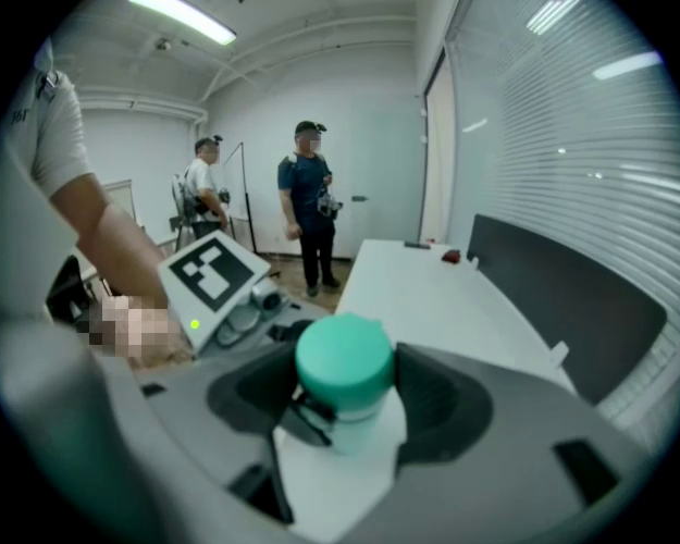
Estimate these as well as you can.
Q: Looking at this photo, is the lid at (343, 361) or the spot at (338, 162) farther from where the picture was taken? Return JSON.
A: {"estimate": "spot at (338, 162)"}
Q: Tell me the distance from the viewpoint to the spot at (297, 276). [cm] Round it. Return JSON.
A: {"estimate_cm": 232}
